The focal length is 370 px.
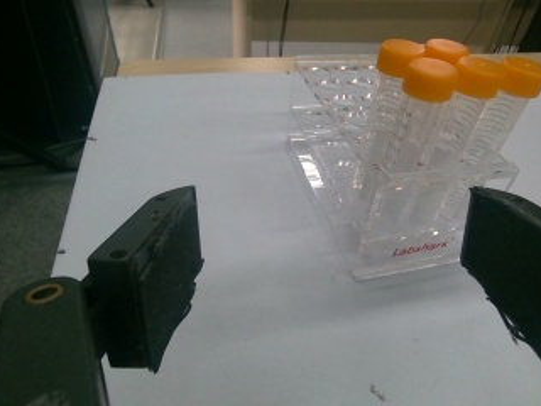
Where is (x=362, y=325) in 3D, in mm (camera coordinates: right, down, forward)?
(49, 65, 190)

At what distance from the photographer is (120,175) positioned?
0.277m

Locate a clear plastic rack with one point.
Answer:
(408,212)

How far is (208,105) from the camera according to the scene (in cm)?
36.4

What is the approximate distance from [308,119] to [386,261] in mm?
142

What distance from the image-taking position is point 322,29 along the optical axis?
151.9cm

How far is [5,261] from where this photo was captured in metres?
1.040

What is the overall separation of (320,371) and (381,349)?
0.111ft

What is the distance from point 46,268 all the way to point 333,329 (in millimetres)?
1060

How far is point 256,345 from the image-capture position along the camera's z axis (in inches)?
7.11

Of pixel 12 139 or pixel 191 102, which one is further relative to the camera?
pixel 12 139

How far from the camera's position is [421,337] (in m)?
0.186

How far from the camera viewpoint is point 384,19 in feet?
4.981

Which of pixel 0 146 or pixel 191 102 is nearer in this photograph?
pixel 191 102

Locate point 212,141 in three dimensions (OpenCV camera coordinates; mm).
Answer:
(-49, -53, 316)

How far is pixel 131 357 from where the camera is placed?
70 millimetres

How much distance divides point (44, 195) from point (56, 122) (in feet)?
0.818

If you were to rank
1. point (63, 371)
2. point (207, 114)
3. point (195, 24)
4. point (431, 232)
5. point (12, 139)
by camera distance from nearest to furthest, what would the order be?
point (63, 371) → point (431, 232) → point (207, 114) → point (12, 139) → point (195, 24)
